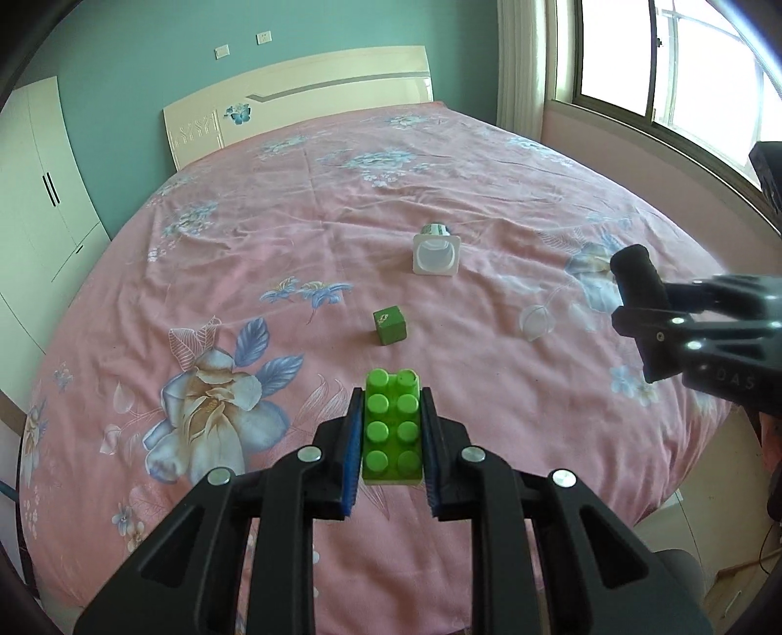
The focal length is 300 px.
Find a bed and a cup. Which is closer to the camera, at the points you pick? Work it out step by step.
Bed: at (472, 358), depth ≈ 31.6 cm
Cup: at (437, 256), depth ≈ 40.0 cm
Comparison: 31.6 < 40.0
Closer: bed
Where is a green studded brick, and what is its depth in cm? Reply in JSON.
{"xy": [392, 430], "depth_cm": 10.0}
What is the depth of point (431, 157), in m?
0.783
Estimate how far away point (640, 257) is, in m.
0.135
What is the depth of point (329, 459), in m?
0.078
